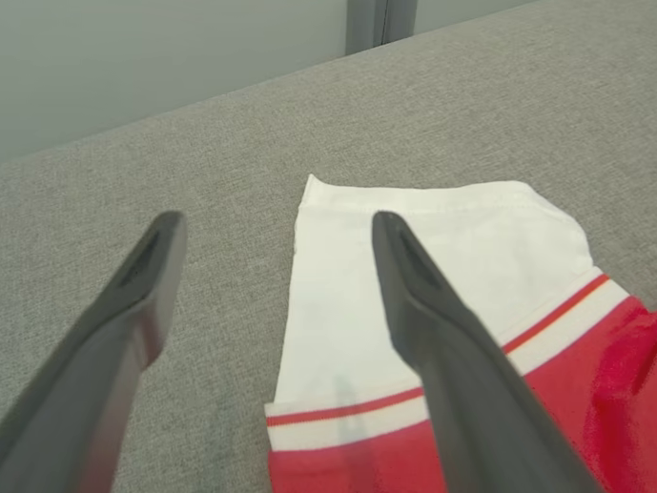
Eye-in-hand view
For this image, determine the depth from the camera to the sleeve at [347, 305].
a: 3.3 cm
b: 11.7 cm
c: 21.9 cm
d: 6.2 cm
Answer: c
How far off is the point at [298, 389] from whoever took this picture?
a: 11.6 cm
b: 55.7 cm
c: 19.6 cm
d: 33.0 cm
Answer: c
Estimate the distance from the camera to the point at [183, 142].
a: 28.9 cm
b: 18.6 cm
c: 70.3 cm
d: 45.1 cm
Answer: a
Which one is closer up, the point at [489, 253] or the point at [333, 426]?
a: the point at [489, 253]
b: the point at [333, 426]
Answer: b
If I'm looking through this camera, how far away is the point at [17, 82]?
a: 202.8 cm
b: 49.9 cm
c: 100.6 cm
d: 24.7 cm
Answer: b
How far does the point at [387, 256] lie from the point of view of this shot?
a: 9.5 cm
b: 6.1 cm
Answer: a
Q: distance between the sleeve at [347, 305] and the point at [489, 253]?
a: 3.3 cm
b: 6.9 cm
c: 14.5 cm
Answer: b
